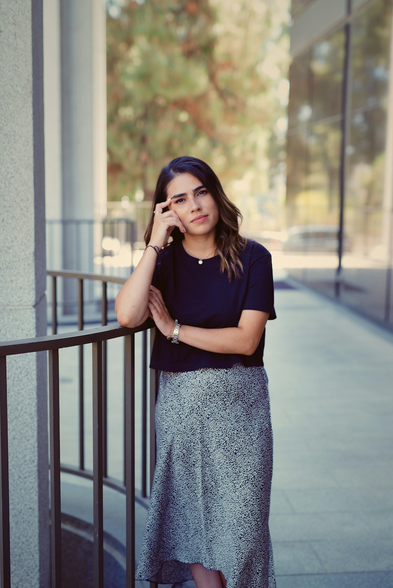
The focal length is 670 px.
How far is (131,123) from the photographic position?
2328cm

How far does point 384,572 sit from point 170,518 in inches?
49.3

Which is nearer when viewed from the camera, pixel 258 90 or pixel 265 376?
pixel 265 376

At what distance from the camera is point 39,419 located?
278cm

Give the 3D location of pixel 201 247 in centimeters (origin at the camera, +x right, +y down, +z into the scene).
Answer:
(2, -16, 236)

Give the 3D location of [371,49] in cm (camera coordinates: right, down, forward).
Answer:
(247, -345, 947)

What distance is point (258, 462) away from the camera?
2.24 m

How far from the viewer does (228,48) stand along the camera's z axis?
986 inches

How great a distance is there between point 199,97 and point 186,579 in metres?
23.0

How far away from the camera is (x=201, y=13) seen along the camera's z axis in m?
23.1

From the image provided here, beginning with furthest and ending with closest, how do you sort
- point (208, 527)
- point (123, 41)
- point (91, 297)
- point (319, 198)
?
point (123, 41)
point (319, 198)
point (91, 297)
point (208, 527)

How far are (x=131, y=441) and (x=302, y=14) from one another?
12850 millimetres

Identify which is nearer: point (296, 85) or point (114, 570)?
point (114, 570)

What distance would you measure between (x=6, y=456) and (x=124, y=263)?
552 inches

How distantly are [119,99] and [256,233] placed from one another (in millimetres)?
7492

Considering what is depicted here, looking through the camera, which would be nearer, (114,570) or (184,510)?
(184,510)

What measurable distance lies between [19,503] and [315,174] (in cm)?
1089

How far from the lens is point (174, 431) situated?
2.29m

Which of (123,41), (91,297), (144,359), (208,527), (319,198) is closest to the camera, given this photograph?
(208,527)

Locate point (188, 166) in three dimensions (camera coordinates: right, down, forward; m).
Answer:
(-0.03, -0.44, 2.30)

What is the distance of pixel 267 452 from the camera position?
7.47ft

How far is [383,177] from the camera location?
8.73 meters

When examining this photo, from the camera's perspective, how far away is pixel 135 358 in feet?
23.6
